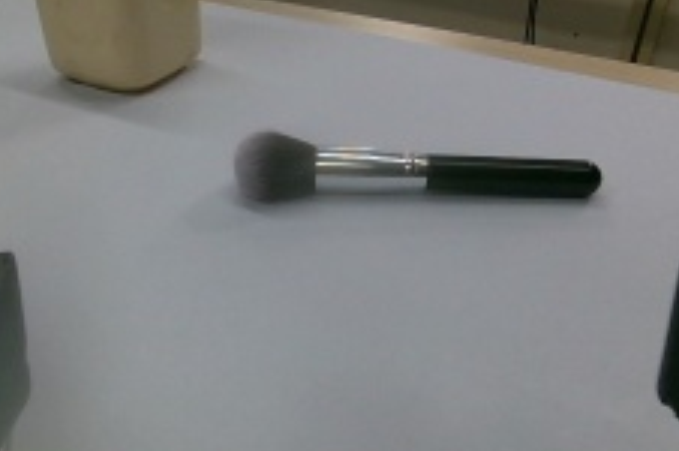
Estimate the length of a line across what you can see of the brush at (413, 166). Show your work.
Actual size: about 16.1 cm
Opposite edges: (235, 166), (596, 166)
Size in pixels = 596 - 235 = 361 px
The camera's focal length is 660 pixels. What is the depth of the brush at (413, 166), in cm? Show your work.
Depth = focal length * actual size / size in pixels = 660 * 16.1 / 361 = 29.4 cm
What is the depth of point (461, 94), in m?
0.396
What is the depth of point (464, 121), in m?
0.365
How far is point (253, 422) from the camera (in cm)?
19.8
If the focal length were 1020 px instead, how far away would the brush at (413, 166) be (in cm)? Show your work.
Depth = focal length * actual size / size in pixels = 1020 * 16.1 / 361 = 45.5 cm
